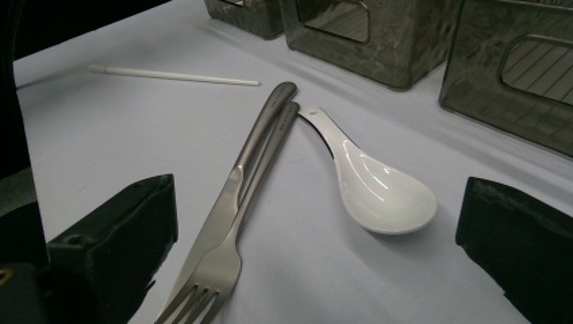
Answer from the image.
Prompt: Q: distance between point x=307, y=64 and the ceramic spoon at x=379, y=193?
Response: about 16.9 centimeters

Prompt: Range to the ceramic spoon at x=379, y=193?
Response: about 16.4 centimeters

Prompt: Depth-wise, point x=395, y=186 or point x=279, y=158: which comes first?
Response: point x=395, y=186

